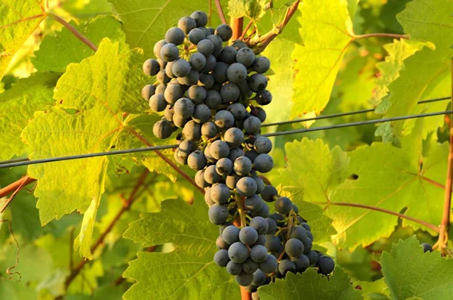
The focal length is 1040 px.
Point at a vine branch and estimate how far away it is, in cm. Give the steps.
Pixel: (383, 210)
Endpoints: (316, 202), (437, 227)
Apparent size = sqrt((437 - 316)^2 + (227 - 202)^2) = 124 px
Real size ≈ 9.6 cm
Depth = focal length * real size / apparent size = 1040 * 9.6 / 124 = 80.5 cm
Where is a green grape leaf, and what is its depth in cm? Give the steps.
Pixel: (82, 134)
Endpoints: (46, 223), (111, 41)
Apparent size = sqrt((111 - 46)^2 + (223 - 41)^2) = 193 px
Real size ≈ 12.4 cm
Depth = focal length * real size / apparent size = 1040 * 12.4 / 193 = 66.8 cm
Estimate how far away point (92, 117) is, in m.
0.676
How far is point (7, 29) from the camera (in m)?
0.708
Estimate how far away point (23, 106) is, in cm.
74.9
